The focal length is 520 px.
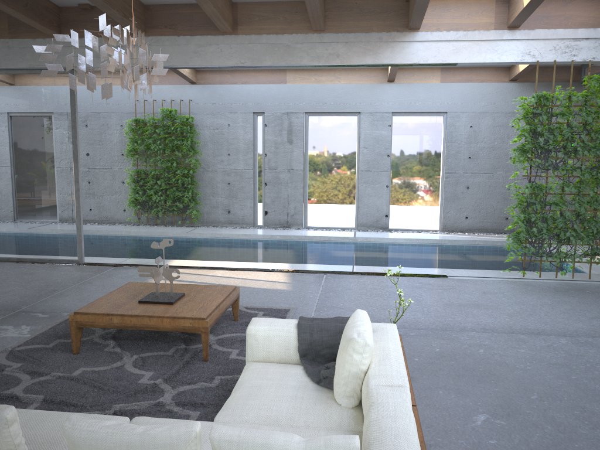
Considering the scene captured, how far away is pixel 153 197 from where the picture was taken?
1129 cm

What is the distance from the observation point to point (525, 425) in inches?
121

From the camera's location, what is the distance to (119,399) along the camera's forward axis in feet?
10.9

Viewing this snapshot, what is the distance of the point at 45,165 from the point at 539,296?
6738 mm

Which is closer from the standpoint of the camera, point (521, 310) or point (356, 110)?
point (521, 310)

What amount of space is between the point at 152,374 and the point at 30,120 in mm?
5193

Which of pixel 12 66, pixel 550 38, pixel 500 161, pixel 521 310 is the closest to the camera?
pixel 521 310

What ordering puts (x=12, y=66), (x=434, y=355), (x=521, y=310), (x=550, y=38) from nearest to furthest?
(x=434, y=355), (x=521, y=310), (x=550, y=38), (x=12, y=66)

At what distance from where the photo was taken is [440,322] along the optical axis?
16.4 feet

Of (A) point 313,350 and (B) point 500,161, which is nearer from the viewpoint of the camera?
(A) point 313,350

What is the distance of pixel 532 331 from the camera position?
187 inches

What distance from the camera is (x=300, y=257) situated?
27.7 ft

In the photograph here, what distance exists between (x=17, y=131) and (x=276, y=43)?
390 centimetres

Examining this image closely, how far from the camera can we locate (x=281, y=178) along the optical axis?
440 inches

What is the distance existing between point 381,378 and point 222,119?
9.40 meters

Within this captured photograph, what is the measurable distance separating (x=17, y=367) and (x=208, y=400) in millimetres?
1577

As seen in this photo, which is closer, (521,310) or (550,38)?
(521,310)

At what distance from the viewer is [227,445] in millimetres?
1709

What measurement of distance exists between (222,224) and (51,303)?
6077 mm

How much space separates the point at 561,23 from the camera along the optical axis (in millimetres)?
6215

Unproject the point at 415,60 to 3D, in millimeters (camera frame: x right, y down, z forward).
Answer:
(1445, -2059, 6486)

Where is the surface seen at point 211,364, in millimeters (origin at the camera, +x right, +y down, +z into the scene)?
(-670, 1051, 3924)

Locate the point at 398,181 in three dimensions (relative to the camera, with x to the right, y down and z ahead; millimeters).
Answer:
(2072, -909, 10972)
